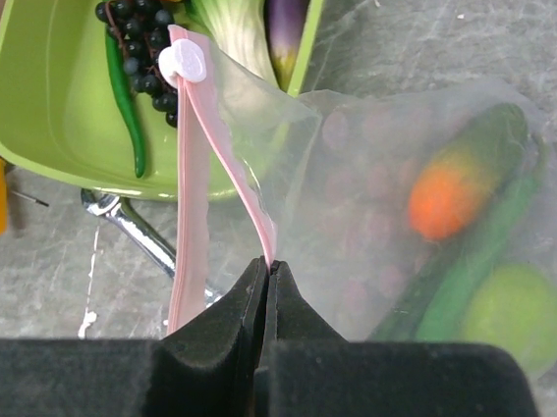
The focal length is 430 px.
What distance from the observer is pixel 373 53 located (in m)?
0.396

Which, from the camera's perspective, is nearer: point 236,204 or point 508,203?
point 508,203

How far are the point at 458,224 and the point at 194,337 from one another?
31.9 cm

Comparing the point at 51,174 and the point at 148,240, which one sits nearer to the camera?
the point at 51,174

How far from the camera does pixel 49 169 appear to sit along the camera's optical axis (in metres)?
0.350

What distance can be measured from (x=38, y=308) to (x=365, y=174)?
0.342 metres

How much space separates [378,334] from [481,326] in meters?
0.081

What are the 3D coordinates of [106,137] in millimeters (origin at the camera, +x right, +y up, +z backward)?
(-173, 71, -431)

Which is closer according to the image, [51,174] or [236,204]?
[51,174]

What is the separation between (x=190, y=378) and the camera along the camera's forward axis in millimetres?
43

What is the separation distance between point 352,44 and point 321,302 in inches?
9.47

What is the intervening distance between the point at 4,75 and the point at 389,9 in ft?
1.166

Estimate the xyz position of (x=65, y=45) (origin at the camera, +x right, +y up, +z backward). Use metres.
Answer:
(-0.218, 0.166, -0.438)

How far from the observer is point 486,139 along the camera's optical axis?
360mm

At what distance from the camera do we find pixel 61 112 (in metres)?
0.439

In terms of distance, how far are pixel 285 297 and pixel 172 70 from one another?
3.55 inches

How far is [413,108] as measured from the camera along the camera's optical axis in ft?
1.248

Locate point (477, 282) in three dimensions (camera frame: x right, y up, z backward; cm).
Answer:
(16.2, -6.0, -34.1)

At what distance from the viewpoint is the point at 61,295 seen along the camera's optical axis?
0.417 meters

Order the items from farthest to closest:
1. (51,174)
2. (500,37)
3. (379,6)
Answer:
(379,6), (500,37), (51,174)

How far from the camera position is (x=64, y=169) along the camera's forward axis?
1.203 ft

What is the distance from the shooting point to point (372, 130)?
15.02 inches

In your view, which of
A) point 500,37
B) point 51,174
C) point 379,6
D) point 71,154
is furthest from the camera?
point 71,154
